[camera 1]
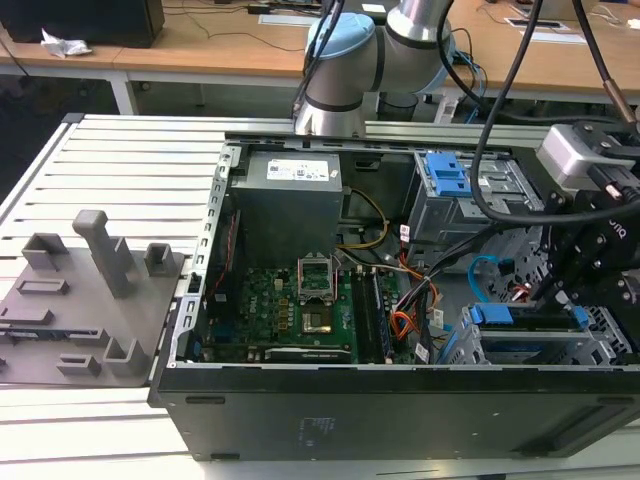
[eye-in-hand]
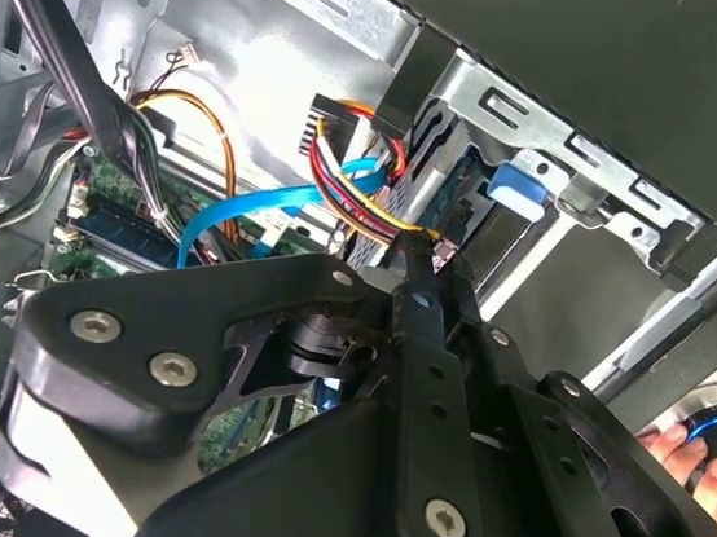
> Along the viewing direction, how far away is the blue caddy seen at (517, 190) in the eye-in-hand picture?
Roughly 140 millimetres
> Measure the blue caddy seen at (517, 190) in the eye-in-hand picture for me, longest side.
Roughly 17 millimetres
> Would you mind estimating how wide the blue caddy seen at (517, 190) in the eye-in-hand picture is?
Roughly 11 millimetres
